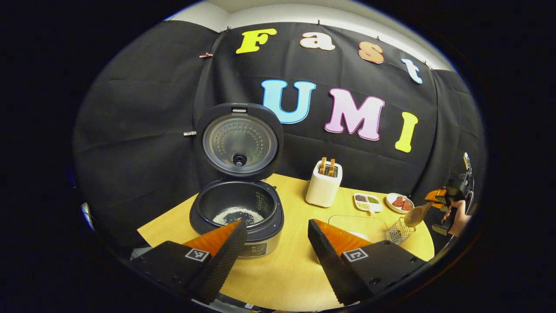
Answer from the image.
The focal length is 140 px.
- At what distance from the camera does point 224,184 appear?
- ~389 mm
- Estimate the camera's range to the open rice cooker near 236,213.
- ~407 mm
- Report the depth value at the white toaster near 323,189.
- ~527 mm
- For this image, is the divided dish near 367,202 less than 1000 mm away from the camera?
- Yes
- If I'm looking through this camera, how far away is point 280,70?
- ~697 mm
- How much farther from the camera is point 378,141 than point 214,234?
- ~570 mm
